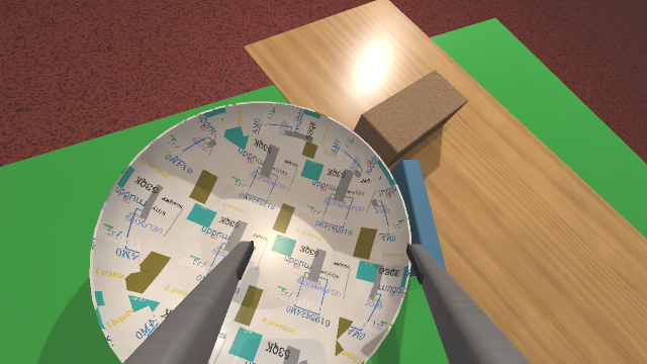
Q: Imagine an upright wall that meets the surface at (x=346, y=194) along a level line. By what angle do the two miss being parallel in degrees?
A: 57 degrees.
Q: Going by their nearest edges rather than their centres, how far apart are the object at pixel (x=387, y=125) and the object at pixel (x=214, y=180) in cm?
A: 2 centimetres.
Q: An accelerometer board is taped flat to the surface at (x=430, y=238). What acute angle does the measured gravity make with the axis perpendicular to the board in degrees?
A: 0 degrees.
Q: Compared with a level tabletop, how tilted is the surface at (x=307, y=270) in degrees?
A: 0 degrees.
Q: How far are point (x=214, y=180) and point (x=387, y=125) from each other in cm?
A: 13 centimetres.
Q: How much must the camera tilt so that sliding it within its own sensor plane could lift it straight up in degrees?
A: 65 degrees.
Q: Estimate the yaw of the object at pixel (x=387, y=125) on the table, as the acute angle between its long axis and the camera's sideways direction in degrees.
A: 39 degrees.
